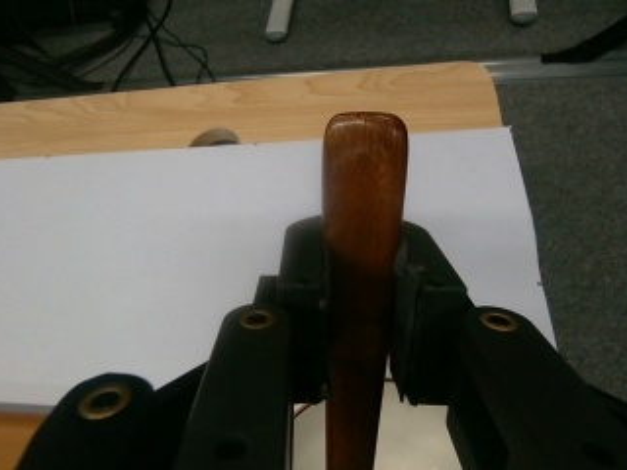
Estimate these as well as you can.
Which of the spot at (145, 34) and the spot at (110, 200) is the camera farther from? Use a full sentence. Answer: Measured from the camera, the farther of the spot at (145, 34) and the spot at (110, 200) is the spot at (145, 34).
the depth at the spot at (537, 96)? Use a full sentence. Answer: The distance between the lens and the spot at (537, 96) is 112 centimetres.
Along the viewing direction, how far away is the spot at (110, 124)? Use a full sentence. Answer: From where the picture was taken, the spot at (110, 124) is about 43 centimetres away.
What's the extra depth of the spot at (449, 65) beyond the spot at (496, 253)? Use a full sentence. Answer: The range offset of the spot at (449, 65) beyond the spot at (496, 253) is 11 centimetres.
